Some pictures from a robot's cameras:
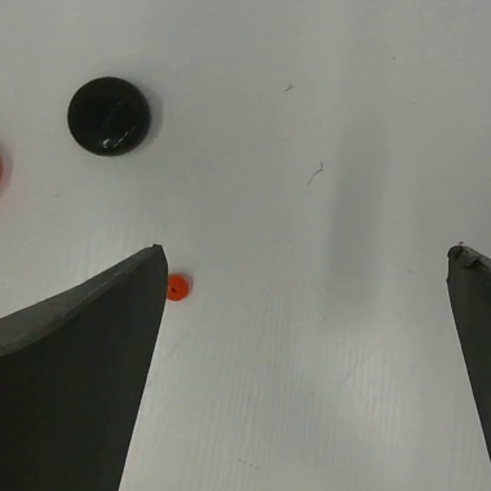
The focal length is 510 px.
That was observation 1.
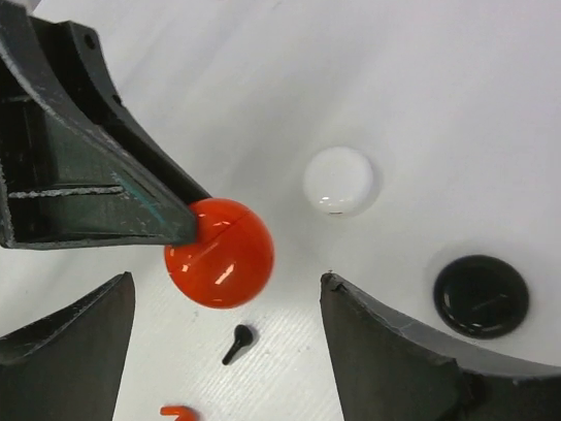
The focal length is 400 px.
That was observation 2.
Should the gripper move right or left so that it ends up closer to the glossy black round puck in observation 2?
right
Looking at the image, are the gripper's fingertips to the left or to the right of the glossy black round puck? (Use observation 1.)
right
